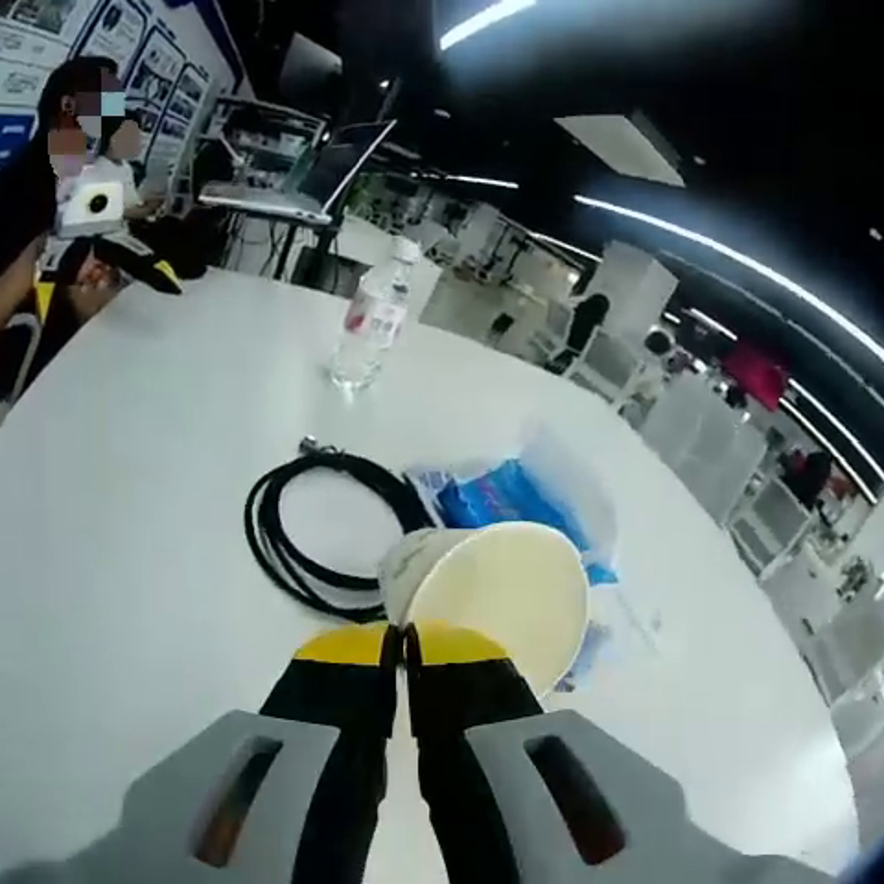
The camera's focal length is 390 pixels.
Is the strip of image to the left of the laptop narrower than the strip to its right?
=> yes
If you read the photo like a line of Hebrew text, does the laptop come before or after the middle?
=> after
A laser rangefinder at the camera fires one pulse that strikes both the paper cup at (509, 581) and the bottle at (378, 312). Does the reflection off the paper cup come back earlier?
=> yes
